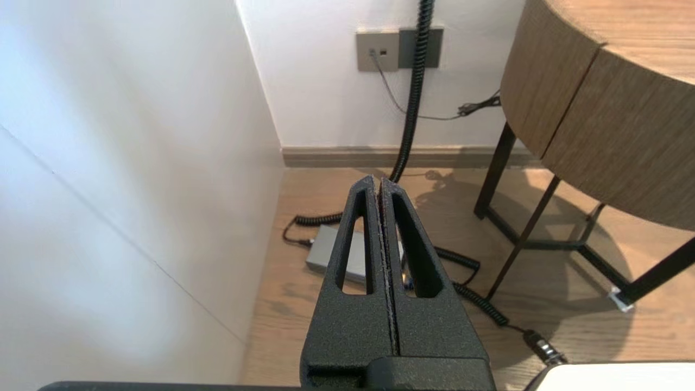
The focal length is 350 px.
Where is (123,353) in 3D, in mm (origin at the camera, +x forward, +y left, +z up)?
(388, 249, -172)

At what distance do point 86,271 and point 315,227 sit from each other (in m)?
0.583

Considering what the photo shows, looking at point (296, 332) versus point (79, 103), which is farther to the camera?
point (296, 332)

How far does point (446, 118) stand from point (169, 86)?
0.614 meters

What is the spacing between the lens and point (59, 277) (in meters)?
0.310

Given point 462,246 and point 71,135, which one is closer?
point 71,135

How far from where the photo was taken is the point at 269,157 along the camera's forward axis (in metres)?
0.875

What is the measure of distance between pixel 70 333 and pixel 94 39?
27.9 centimetres

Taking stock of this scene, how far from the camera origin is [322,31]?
697 mm

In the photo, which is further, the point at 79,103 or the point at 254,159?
the point at 254,159

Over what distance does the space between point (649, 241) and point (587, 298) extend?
22.1cm

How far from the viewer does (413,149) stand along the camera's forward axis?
0.940 m

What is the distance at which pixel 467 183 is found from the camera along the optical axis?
0.928m

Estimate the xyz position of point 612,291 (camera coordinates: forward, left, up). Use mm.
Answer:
(722, -547, -193)

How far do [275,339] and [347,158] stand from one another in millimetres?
494

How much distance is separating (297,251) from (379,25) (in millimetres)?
527

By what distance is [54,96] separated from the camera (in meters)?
0.301

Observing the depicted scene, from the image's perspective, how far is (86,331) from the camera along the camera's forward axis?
1.106 feet

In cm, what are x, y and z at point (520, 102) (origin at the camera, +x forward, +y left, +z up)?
(42.5, -20.9, 11.7)

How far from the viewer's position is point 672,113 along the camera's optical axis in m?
0.286

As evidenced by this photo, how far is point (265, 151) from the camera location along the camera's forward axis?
846 mm
